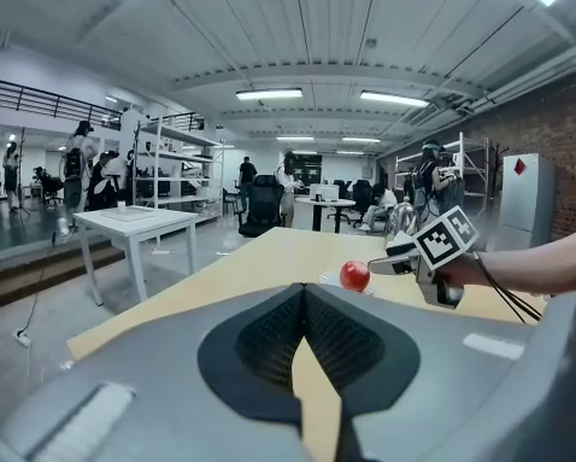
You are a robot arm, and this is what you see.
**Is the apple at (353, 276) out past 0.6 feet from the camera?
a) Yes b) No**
a

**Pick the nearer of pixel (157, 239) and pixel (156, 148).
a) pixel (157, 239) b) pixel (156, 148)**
b

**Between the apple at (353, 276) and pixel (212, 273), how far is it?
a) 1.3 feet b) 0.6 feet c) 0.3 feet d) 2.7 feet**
a

